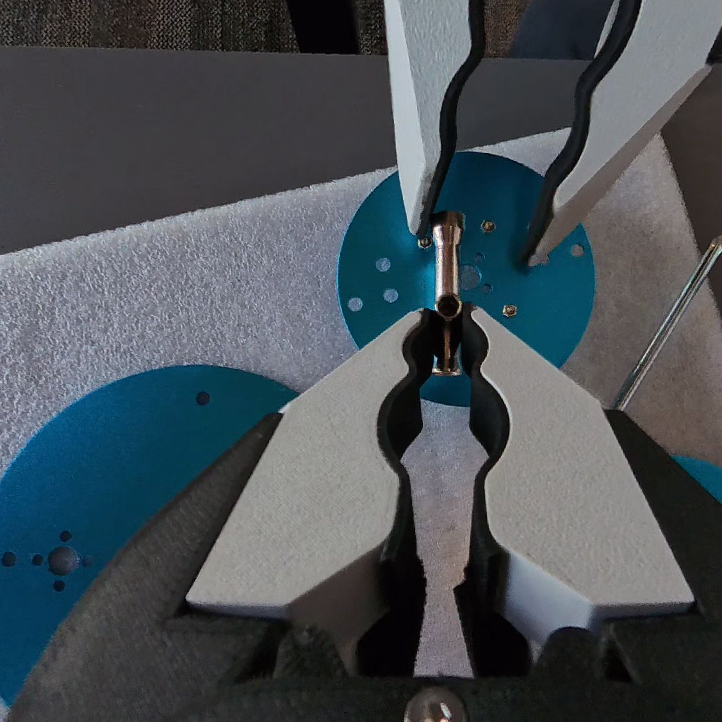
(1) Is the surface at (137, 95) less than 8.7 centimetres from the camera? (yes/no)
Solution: no
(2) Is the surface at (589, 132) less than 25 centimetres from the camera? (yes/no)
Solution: yes
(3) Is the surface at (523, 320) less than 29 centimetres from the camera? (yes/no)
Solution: yes
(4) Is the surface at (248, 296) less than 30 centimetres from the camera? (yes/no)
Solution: yes
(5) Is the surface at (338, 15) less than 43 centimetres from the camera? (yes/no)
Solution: no
